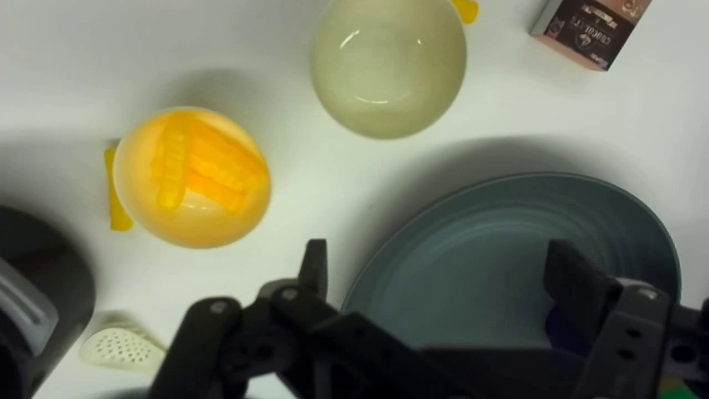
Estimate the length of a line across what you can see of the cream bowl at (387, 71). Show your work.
Real size ~ 8.8 cm
Edge pixels: (310, 69), (465, 69)
Size in pixels = 465 - 310 = 155 px
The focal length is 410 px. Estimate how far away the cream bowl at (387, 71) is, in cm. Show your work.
Depth = focal length * real size / size in pixels = 410 * 8.8 / 155 = 23.3 cm
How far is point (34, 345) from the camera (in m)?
0.19
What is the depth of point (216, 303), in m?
0.11
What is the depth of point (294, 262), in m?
0.28
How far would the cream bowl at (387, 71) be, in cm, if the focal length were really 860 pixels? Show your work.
Depth = focal length * real size / size in pixels = 860 * 8.8 / 155 = 48.8 cm
